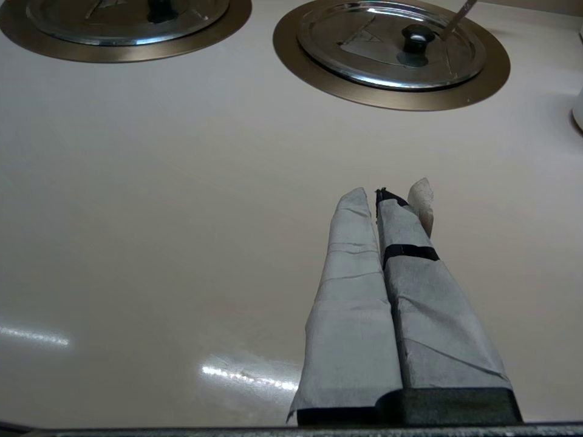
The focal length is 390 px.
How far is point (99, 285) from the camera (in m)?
0.250
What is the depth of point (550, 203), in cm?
34.0
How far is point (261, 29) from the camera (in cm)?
47.3
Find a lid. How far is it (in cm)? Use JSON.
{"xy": [373, 40], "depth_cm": 47.9}
